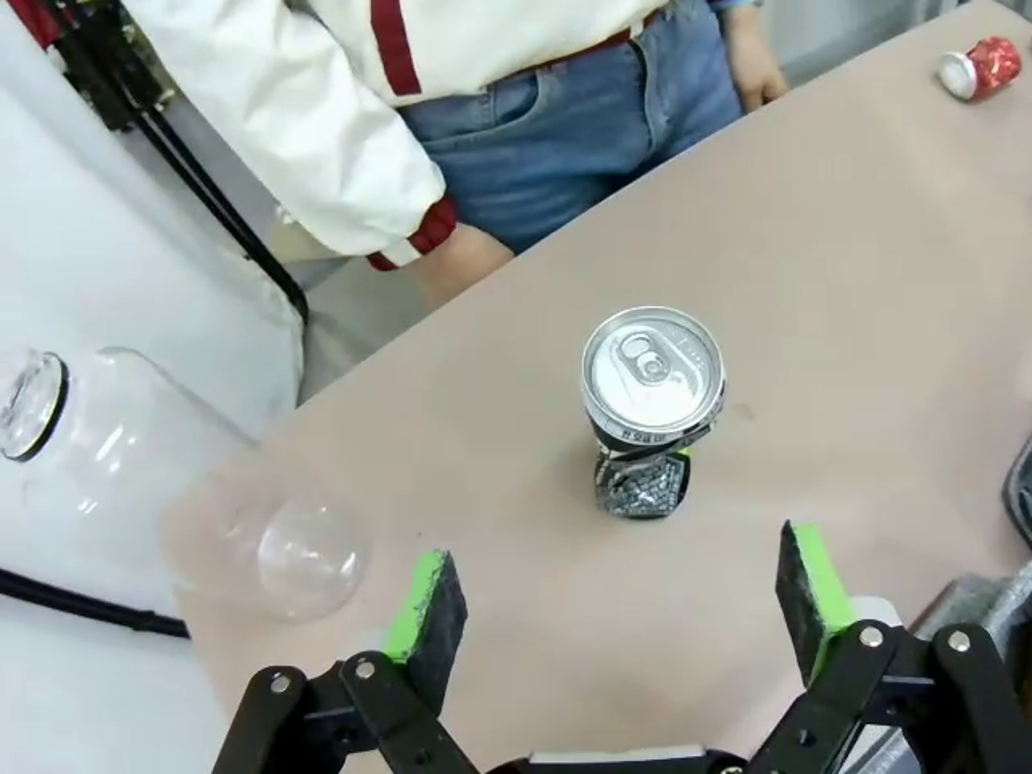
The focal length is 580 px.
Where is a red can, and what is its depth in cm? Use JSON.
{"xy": [973, 71], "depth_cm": 37.5}
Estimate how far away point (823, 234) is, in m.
0.372
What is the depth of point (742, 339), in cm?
35.0
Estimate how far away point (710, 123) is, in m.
0.525
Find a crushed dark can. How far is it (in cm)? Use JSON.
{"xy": [653, 379], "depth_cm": 21.5}
